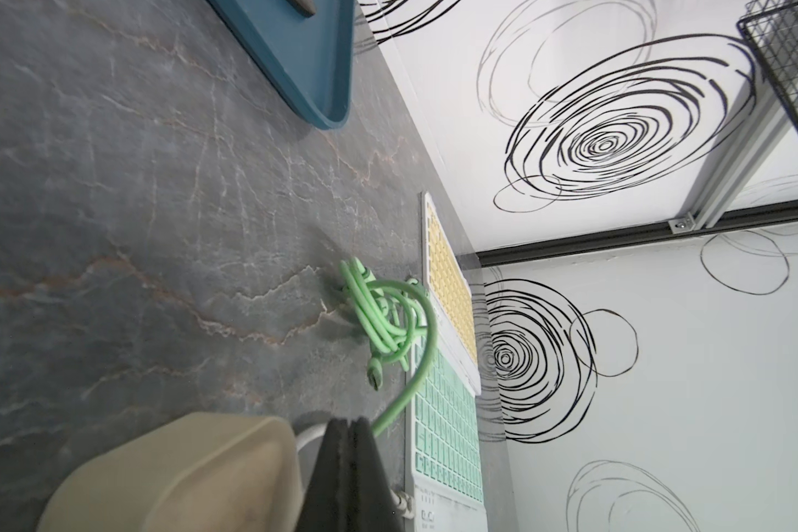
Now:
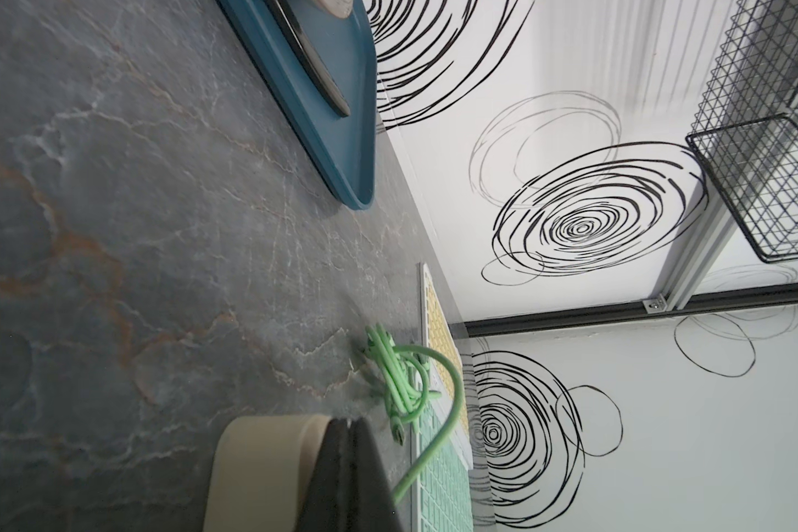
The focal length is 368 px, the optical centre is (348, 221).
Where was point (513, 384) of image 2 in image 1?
[526, 311]
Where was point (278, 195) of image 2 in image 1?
[203, 108]
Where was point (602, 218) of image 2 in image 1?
[628, 132]
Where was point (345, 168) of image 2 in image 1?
[309, 79]
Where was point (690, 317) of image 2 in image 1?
[720, 235]
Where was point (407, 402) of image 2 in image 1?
[388, 341]
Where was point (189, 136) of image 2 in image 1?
[26, 17]
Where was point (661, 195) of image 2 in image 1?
[699, 100]
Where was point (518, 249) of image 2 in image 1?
[533, 173]
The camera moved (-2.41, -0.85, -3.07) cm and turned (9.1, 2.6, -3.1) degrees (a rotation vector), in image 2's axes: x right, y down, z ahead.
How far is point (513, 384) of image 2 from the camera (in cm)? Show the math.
Same point in image 1: (526, 311)
Lens distortion: small, but non-square pixels can throw off triangulation
Depth by eye ~ 82.1 cm
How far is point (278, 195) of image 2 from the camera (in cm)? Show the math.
Same point in image 1: (203, 108)
Lens distortion: small
Corrected for the turn = (203, 108) rotated by (-9.1, -2.6, 3.1) degrees = (194, 160)
Shift in x = 194 - 278 = -84 px
Pixels from centre = 194 - 348 = -154 px
Depth = (focal length * move right - pixels from centre * move ahead) / shift = (368 * (-2.41) - (-154) * (-3.07)) / (-84) = (-886.88 - 472.78) / (-84) = -1359.66 / (-84) = 16.2 cm
